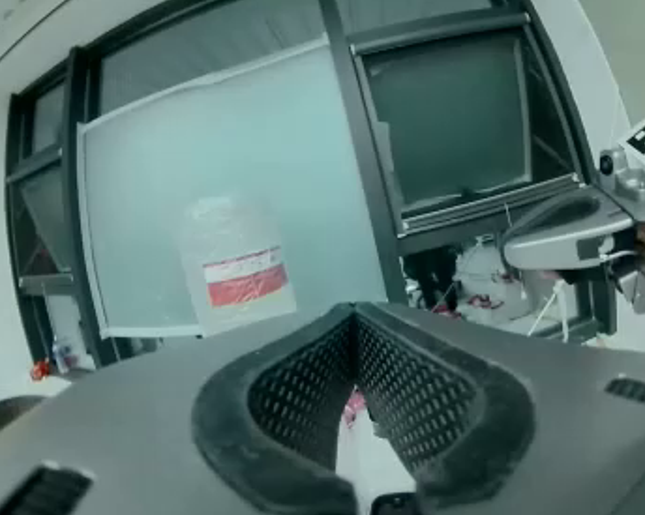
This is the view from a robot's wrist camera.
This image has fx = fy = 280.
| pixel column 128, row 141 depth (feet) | 4 |
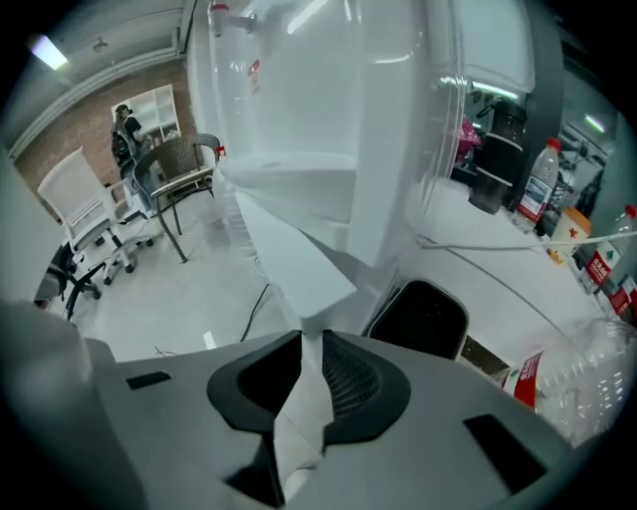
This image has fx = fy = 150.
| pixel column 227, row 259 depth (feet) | 2 |
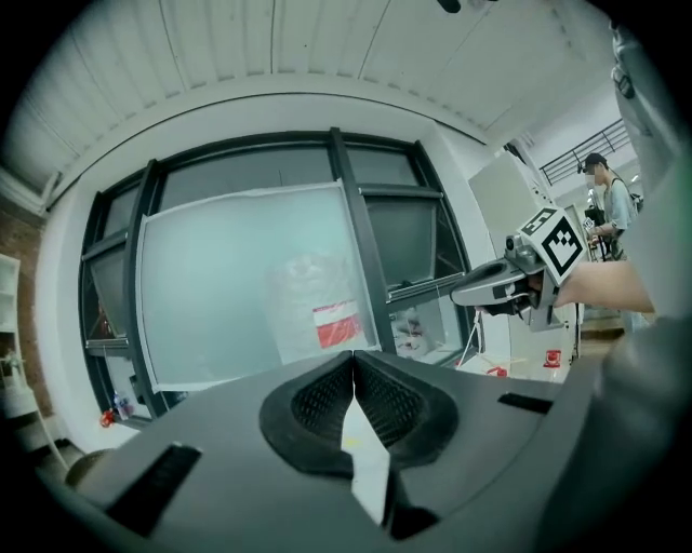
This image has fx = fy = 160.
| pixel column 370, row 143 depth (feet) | 4 |
